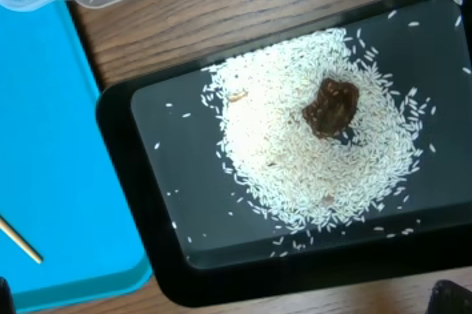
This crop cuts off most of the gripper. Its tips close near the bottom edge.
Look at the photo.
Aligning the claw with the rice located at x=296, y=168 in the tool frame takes 5.9 centimetres to the right and 8.3 centimetres down.
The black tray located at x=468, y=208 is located 28.9 centimetres from the end effector's fingertips.
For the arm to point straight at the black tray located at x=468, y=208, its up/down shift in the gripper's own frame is 10.3 centimetres down.
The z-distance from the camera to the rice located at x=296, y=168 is 33.3 centimetres.
